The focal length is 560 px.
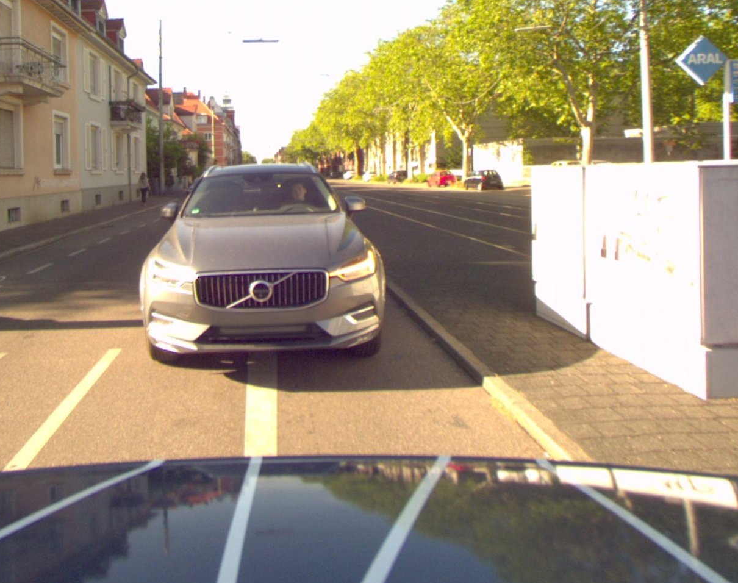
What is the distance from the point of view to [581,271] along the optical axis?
4.85 meters

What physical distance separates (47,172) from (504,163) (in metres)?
40.1

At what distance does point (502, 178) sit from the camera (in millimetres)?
41459

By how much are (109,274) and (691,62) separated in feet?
85.5

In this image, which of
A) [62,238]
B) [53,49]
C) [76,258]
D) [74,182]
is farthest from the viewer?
[74,182]

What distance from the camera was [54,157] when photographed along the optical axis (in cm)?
1703

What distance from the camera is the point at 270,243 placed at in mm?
4669

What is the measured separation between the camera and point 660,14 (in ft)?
97.4

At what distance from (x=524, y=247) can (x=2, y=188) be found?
13.2 m

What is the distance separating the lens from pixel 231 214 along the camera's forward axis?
7033 millimetres

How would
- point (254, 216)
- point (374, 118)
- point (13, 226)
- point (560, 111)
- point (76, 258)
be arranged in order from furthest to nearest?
point (374, 118) → point (560, 111) → point (13, 226) → point (76, 258) → point (254, 216)

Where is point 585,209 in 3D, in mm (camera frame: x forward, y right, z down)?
(4748, 1632, -676)

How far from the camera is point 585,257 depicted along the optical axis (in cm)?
483

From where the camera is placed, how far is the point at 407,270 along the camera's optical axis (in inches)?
352

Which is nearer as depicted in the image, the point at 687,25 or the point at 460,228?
the point at 460,228

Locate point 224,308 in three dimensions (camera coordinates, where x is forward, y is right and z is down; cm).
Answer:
(378, -101, 13)

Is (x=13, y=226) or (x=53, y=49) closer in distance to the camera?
(x=13, y=226)

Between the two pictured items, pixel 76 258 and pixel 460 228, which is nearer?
pixel 76 258

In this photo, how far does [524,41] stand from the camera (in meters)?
28.6

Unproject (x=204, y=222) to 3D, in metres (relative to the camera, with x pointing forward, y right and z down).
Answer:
(6.04, -1.89, -0.74)

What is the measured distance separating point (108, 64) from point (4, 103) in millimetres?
11224

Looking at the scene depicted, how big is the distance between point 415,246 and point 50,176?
13099mm

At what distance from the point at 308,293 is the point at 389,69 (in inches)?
1917
